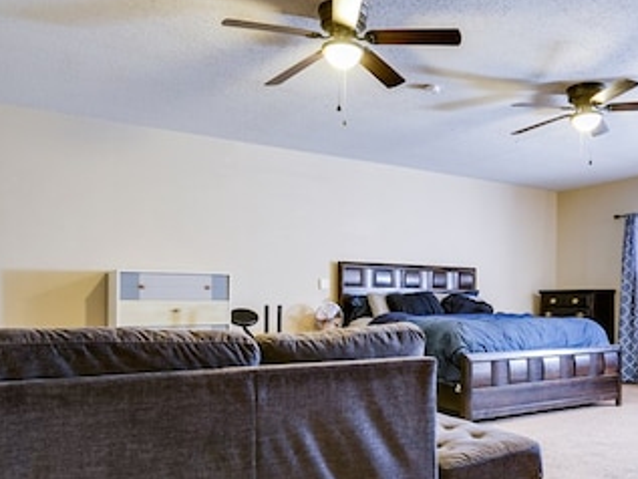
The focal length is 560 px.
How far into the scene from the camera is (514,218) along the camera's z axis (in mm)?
7852

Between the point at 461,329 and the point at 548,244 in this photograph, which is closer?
the point at 461,329

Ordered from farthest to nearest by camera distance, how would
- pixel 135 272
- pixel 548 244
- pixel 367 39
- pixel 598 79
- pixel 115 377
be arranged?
pixel 548 244
pixel 135 272
pixel 598 79
pixel 367 39
pixel 115 377

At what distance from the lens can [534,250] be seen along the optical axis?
798cm

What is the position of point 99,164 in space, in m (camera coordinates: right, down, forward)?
(-2.00, -0.66, 5.59)

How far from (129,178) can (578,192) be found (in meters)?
6.09

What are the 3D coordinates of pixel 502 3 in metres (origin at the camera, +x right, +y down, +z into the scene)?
(1.05, -1.32, 3.21)

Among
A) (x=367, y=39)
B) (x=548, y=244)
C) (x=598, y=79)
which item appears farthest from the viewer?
(x=548, y=244)

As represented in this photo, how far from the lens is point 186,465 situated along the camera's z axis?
154cm

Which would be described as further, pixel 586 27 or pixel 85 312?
pixel 85 312

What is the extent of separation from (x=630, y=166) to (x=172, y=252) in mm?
5460

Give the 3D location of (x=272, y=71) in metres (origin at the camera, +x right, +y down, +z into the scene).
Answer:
(-0.31, -1.21, 4.33)

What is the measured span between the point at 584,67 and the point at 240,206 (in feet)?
11.8

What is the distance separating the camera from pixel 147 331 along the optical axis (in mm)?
1687

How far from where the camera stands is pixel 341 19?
3051 millimetres

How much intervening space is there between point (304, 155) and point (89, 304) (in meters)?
2.74

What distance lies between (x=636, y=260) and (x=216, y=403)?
6.81 meters

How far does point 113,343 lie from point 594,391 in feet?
16.1

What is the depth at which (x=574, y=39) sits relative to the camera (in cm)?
356

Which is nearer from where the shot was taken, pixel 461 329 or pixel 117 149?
pixel 461 329

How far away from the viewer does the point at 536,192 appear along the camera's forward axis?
8099 mm

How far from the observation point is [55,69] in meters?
4.52

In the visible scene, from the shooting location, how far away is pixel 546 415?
187 inches
